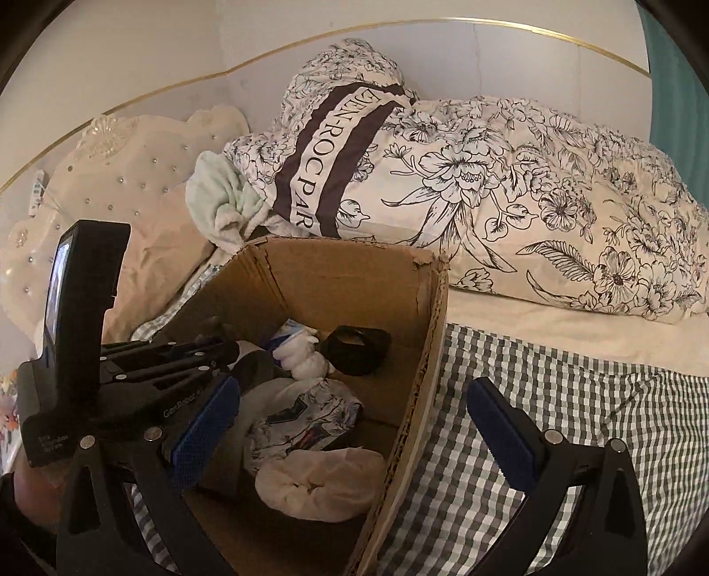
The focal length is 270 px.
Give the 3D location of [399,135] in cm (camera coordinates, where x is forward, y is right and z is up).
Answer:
(36.0, 7.0, 24.7)

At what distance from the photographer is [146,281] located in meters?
0.42

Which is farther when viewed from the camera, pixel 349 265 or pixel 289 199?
pixel 289 199

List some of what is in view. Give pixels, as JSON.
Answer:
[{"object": "padded headboard", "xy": [88, 177]}]

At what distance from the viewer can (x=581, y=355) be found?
0.27m

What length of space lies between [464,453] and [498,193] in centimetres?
32.9

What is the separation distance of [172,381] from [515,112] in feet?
2.14

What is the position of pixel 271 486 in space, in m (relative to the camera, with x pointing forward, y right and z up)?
(0.150, -0.057, -0.130)

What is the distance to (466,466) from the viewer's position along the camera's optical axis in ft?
0.72

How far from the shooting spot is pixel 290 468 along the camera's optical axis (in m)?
0.16

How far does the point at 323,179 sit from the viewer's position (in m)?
0.39

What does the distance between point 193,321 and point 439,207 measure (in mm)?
326

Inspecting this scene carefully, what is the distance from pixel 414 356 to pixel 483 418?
0.23 m

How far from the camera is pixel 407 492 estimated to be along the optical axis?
209 millimetres

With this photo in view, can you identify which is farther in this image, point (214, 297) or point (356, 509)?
point (214, 297)

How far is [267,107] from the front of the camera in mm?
1152

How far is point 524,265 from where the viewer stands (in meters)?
0.32

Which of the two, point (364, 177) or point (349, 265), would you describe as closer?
point (349, 265)
